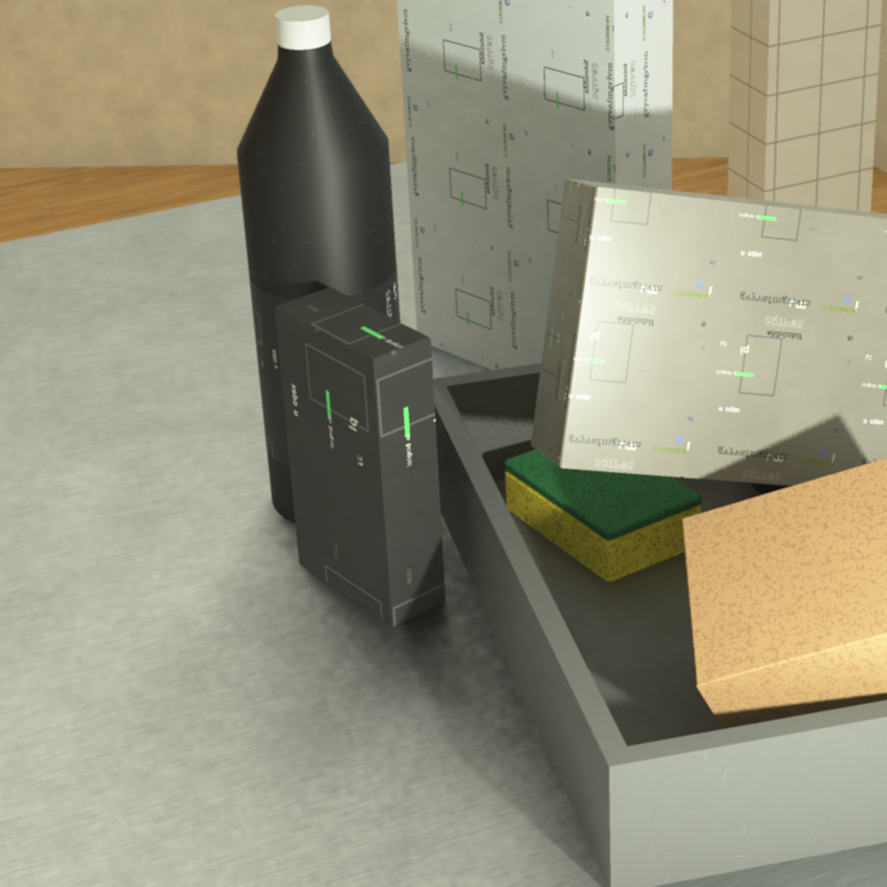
Q1. In three-dimensional space, how far apart are the sponge at 600,513 and the spot at 210,292?
A1. Roughly 0.50 m.

Q2. Looking at this photo, what's the depth of the sponge at 600,513?
A2. Roughly 1.22 m.

Q3. What is the depth value of the box at 363,452?
A3. Roughly 1.16 m.

